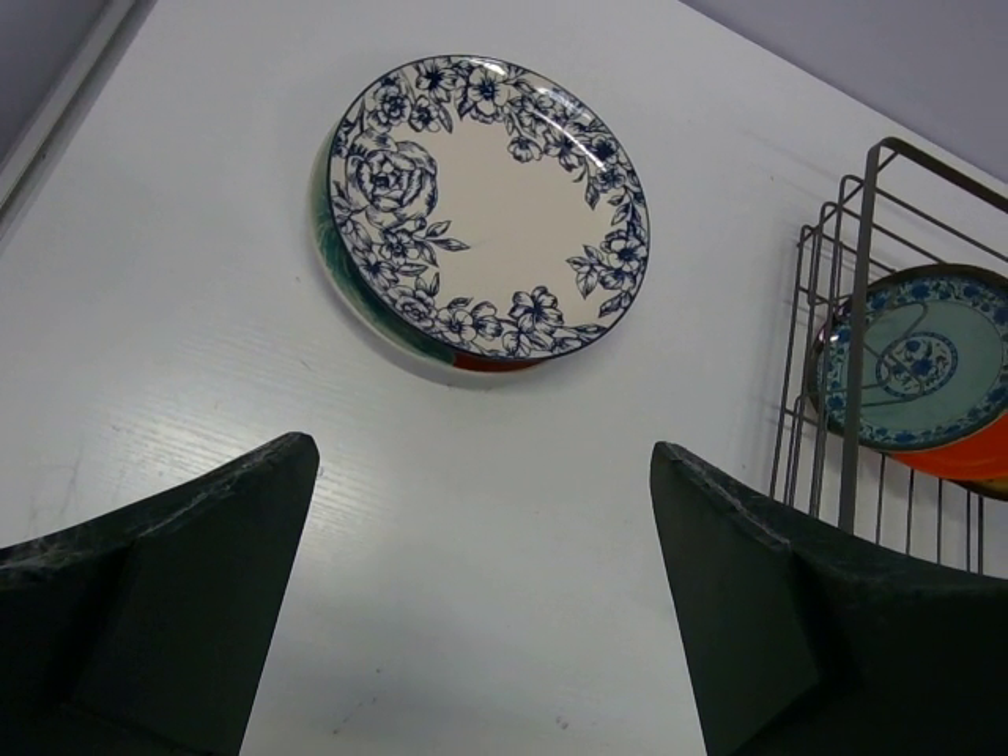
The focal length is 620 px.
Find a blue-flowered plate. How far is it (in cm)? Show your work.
Location: (489, 205)
Endpoints: (368, 88), (609, 328)
Size in pixels = √((609 - 368)² + (328 - 88)²) = 340 px
Physical size ≈ 21.3 cm
Distance from the camera = focal length · physical size / size in pixels = 620 · 21.3 / 340 = 38.8 cm
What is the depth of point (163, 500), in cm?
10.0
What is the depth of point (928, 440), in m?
0.427
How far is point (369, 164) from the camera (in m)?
0.382
